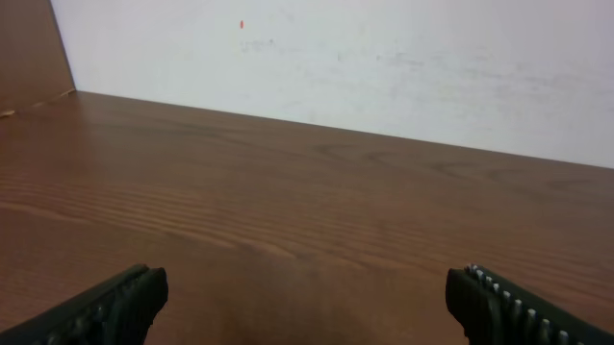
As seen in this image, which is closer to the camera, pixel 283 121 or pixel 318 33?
pixel 318 33

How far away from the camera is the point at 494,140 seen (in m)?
0.59

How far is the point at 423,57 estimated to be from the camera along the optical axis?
0.54 m

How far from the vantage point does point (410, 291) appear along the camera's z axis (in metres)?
0.30

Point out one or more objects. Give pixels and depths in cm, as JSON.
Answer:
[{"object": "pale wall", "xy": [335, 65], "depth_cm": 56.0}]

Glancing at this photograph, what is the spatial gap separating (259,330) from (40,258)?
21.8 centimetres

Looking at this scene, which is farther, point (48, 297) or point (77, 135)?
point (77, 135)

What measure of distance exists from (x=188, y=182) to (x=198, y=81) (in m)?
0.27

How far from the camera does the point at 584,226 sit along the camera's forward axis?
421 millimetres

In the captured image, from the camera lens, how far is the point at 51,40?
1.907 ft

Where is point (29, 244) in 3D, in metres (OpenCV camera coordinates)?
(-0.269, 0.070, 0.303)

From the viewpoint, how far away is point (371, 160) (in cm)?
51.9

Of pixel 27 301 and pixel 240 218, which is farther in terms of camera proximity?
pixel 240 218

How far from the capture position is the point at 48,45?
22.72 inches

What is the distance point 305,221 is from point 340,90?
0.30 m

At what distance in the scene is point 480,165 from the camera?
1.784ft

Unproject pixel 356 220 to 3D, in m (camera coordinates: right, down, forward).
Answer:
(0.061, 0.059, 0.383)

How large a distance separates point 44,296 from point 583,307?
0.50 m
